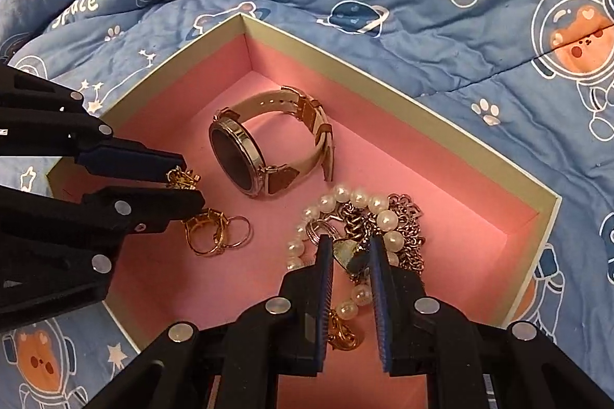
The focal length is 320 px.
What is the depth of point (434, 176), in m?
0.162
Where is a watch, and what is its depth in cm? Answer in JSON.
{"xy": [235, 148], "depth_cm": 13.8}
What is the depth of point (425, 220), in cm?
15.7
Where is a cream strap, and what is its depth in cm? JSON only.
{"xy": [290, 101], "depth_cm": 18.0}
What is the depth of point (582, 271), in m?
0.140
